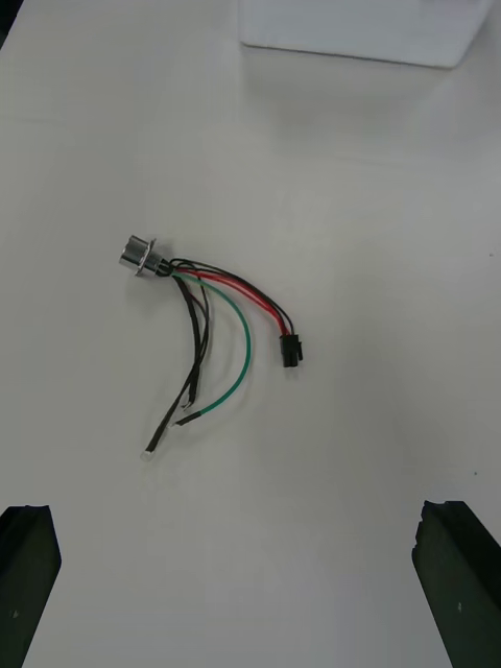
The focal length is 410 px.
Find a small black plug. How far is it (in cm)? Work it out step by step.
Pixel: (291, 347)
Edge pixels: (290, 334), (293, 366)
Size in the image = √((293 − 290)² + (366 − 334)²) = 32 px
True size ≈ 2.6 cm
Distance from the camera = focal length × true size ÷ size in the image = 410 × 2.6 ÷ 32 = 33.3 cm
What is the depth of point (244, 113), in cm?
41.7
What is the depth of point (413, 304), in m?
0.35
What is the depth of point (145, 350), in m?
0.33
